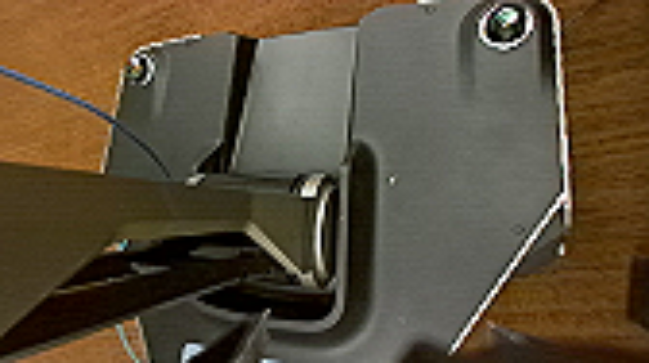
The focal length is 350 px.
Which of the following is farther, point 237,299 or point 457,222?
point 237,299

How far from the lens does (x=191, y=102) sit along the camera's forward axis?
53.7 centimetres

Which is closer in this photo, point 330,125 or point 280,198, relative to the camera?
point 280,198

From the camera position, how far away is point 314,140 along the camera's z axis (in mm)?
479

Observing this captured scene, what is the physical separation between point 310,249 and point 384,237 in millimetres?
97

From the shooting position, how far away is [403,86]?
0.43 meters

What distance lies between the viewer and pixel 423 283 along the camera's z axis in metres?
0.38

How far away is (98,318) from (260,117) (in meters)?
0.38

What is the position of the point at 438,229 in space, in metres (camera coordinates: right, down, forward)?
(0.127, 0.054, 0.386)

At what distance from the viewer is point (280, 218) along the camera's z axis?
308 mm

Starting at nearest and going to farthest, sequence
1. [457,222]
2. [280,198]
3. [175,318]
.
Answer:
[280,198]
[457,222]
[175,318]

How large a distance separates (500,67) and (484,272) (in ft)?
0.75

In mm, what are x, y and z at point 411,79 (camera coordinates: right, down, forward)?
(107, -125, 426)

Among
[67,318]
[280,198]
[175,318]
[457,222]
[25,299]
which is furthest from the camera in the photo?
[175,318]

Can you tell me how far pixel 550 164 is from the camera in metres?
0.37

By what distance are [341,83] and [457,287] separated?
0.30m

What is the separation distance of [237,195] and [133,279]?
0.09 m

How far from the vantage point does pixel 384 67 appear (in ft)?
1.44

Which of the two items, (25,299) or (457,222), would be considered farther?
(457,222)

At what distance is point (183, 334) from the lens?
1.624 feet

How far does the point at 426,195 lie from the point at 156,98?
1.458 feet

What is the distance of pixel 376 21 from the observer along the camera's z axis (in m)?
0.46

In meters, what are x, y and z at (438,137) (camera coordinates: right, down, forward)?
(0.133, -0.052, 0.405)
